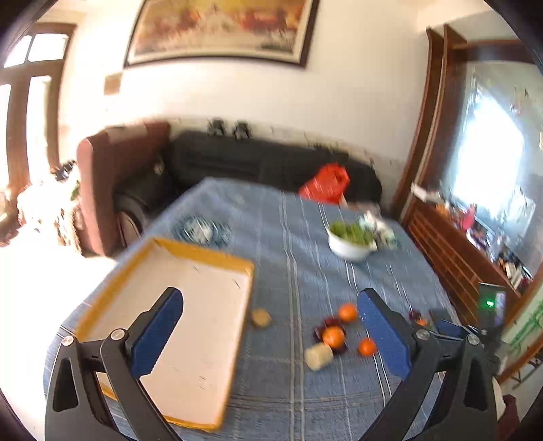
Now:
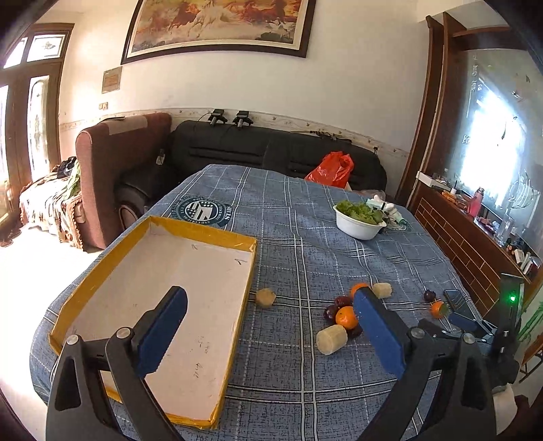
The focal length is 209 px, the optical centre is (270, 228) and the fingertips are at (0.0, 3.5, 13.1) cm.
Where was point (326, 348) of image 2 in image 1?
[314, 364]
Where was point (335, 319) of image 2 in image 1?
[322, 338]
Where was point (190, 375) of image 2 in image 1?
[196, 385]
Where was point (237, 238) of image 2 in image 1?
[234, 260]
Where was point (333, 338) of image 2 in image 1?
[320, 356]
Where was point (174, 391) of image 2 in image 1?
[181, 399]
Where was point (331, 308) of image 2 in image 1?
[319, 329]
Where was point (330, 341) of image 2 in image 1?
[317, 359]
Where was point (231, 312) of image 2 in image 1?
[230, 330]
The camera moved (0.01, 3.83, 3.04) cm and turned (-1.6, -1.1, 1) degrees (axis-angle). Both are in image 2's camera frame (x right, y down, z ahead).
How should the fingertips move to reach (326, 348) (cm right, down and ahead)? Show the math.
In image 1: (314, 364)
Lens distortion: too large to triangulate
Estimated depth ~ 23.4 cm
Right of the camera ~ 7.3 cm
Down from the camera ~ 15.7 cm
From the fingertips = (right, down, depth) - fingertips = (7.3, 15.7, 23.4) - (0.0, 3.5, 13.1) = (7.3, 12.2, 10.3) cm
Would closing now pinch that exact spot? no
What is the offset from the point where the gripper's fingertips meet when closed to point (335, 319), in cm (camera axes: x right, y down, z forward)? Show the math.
In image 1: (322, 338)
Lens distortion: too large to triangulate
Estimated depth ~ 27.0 cm
Right of the camera ~ 9.3 cm
Down from the camera ~ 13.0 cm
From the fingertips = (right, down, depth) - fingertips = (9.3, 13.0, 27.0) - (0.0, 3.5, 13.1) = (9.3, 9.5, 13.9) cm
Would closing now pinch that exact spot? no
